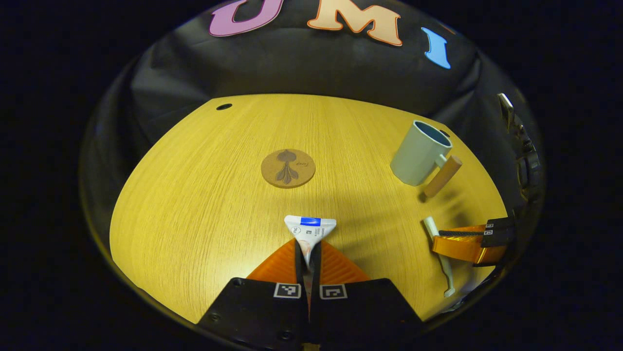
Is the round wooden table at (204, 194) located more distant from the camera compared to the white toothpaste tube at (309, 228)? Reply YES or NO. YES
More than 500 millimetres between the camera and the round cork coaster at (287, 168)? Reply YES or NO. NO
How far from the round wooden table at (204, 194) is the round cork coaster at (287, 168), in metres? about 0.131 metres
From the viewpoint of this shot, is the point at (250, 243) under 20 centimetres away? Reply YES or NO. YES
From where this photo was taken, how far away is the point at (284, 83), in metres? about 0.445 metres
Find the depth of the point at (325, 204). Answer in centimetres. about 19.2 centimetres
